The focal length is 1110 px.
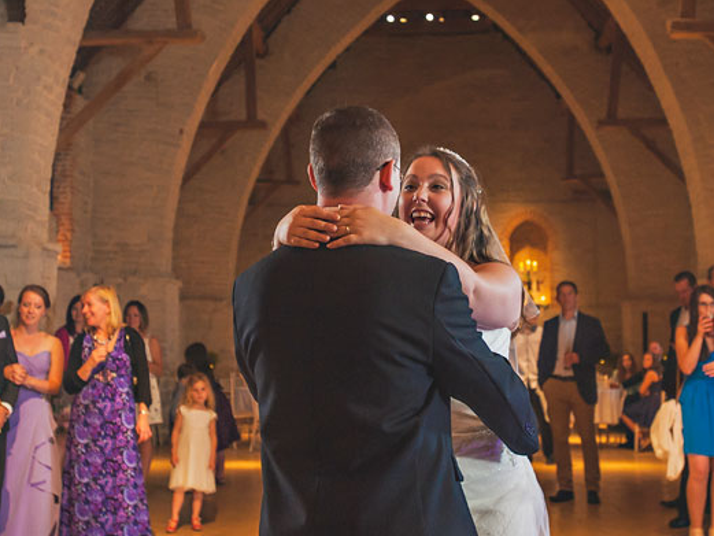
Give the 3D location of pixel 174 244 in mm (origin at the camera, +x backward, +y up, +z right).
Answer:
(-16066, 337, -2644)

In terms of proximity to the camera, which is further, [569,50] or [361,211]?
[569,50]

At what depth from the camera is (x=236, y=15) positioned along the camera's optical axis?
498 inches

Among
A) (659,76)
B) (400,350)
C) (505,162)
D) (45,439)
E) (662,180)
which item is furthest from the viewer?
(505,162)

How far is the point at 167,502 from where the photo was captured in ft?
25.6

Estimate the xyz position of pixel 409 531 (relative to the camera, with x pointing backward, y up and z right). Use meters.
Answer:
(-1.54, -0.36, 0.07)

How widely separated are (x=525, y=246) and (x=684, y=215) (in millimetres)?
6148

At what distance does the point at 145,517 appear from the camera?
539 centimetres

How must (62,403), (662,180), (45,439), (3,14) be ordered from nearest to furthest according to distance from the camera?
1. (45,439)
2. (3,14)
3. (62,403)
4. (662,180)

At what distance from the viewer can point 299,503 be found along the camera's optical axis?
5.24ft

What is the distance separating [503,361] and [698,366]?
444 centimetres

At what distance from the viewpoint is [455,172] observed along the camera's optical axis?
236cm

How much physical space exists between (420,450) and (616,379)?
13119 mm

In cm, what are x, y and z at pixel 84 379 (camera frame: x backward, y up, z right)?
(-530, -53, -130)

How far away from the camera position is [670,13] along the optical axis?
12.6 meters

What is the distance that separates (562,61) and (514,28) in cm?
88

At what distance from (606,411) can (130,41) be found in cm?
679

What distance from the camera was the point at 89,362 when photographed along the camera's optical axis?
528 centimetres

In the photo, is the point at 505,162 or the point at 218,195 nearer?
the point at 218,195

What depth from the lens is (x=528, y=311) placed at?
2.54m

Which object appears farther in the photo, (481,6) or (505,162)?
(505,162)

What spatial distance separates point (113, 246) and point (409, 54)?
10.1 metres

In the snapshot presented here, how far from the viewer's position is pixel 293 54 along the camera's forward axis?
52.5ft
